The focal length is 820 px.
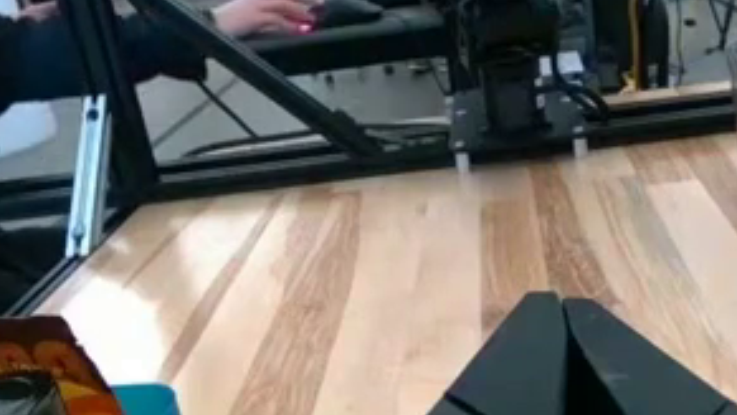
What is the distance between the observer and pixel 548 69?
30.11 inches

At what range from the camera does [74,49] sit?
76.2 centimetres

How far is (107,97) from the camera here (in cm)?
77.4

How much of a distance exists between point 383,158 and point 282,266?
7.63 inches

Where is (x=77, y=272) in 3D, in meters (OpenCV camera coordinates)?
(-0.222, 0.050, 0.678)

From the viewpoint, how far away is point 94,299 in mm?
624

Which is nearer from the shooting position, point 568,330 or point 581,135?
point 568,330

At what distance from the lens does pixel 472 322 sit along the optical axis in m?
0.489

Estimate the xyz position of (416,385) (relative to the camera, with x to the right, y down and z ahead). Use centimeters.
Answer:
(2.7, 9.5, 44.1)

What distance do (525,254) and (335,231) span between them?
165 millimetres

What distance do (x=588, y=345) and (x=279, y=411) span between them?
14.83 inches

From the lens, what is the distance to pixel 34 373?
303 millimetres

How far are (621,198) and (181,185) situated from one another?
0.416 metres

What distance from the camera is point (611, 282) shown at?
50.3 cm

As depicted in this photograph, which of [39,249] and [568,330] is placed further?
[39,249]

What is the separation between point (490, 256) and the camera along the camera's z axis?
1.873 feet

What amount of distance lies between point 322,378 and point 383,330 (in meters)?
0.055

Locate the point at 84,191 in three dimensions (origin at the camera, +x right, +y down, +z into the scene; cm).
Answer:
(-23.6, -1.4, 73.8)

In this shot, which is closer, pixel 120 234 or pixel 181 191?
pixel 120 234

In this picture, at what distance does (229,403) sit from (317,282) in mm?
140

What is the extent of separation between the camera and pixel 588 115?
76.1cm

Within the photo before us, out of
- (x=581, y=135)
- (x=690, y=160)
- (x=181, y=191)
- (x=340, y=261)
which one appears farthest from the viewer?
(x=181, y=191)

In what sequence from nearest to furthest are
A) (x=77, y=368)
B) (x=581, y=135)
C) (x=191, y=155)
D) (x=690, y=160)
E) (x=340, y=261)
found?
(x=77, y=368)
(x=340, y=261)
(x=690, y=160)
(x=581, y=135)
(x=191, y=155)
